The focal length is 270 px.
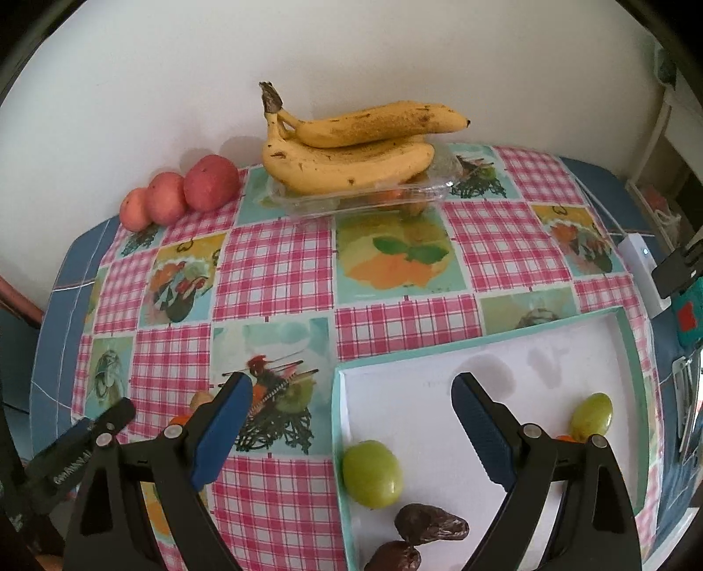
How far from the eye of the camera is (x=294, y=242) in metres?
0.274

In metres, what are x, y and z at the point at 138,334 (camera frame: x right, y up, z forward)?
(-0.256, -0.039, 0.249)

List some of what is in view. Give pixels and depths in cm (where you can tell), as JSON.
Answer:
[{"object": "bananas", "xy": [352, 149], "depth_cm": 24.8}, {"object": "clear tray", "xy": [308, 204]}, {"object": "white box tray", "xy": [440, 387], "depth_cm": 19.5}]

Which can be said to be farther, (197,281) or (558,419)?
(197,281)

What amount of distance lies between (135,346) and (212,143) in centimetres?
30.5

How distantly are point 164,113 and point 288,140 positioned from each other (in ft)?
0.803

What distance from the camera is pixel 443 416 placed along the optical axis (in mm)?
186

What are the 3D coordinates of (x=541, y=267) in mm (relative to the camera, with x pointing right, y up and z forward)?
(194, 35, 222)

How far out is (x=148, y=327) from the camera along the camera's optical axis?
0.823 ft

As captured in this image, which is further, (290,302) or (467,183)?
(467,183)

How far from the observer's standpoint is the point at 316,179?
0.726 ft

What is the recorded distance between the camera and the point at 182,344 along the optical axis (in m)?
0.237

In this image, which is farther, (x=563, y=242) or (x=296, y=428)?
(x=563, y=242)

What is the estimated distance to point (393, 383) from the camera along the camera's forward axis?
20.1 centimetres

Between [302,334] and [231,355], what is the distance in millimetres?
71

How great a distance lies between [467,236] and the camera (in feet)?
0.823

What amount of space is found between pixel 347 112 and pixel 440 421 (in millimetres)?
372

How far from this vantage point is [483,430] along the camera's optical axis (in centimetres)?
7.8
